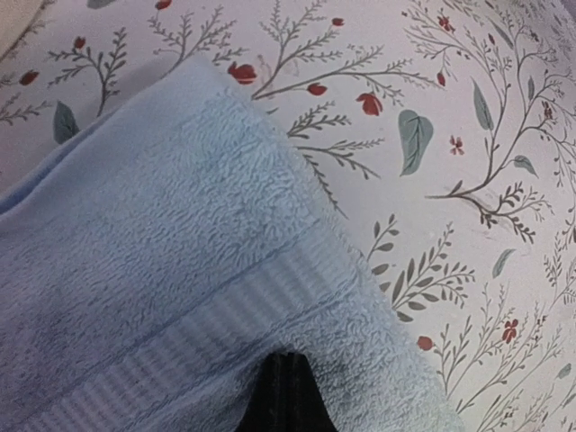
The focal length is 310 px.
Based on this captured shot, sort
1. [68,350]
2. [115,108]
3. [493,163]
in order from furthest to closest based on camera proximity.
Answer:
[493,163] → [115,108] → [68,350]

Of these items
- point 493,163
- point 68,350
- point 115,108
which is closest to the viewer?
point 68,350

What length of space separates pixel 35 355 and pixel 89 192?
2.45 inches

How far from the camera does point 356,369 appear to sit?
9.6 centimetres

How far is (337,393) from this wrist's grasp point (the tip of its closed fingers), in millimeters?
22

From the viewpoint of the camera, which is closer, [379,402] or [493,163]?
[379,402]

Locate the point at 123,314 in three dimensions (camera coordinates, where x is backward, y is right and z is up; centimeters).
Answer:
(-8.5, -5.1, -3.3)

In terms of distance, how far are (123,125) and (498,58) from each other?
8.78 inches

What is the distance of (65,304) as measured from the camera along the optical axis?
0.081 meters

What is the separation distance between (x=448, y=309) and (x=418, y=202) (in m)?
0.049

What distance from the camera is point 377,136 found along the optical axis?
12.1 cm

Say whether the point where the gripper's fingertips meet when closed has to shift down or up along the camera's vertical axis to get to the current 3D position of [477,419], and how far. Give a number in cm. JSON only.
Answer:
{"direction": "down", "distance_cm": 5.7}

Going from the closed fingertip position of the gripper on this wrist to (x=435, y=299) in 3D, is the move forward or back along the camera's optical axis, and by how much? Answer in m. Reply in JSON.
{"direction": "forward", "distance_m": 0.023}

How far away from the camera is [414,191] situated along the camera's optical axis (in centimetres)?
12.1

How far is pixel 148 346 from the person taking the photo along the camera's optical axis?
3.34 inches

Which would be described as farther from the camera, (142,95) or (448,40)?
(448,40)

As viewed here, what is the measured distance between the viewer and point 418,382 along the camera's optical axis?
0.104m

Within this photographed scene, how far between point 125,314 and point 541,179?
0.746ft

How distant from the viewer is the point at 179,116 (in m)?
0.100

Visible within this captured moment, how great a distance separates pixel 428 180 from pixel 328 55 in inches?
2.78

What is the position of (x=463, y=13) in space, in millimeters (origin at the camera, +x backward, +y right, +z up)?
(-156, 123, 136)

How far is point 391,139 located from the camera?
123 millimetres

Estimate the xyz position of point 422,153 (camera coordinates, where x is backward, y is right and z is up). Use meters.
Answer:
(-0.125, 0.061, 0.026)

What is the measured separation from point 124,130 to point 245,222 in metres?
0.053

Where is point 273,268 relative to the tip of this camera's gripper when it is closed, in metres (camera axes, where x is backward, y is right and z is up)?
(-0.004, -0.004, 0.033)

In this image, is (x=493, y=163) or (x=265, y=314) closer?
(x=265, y=314)

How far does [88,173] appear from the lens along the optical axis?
8.9cm
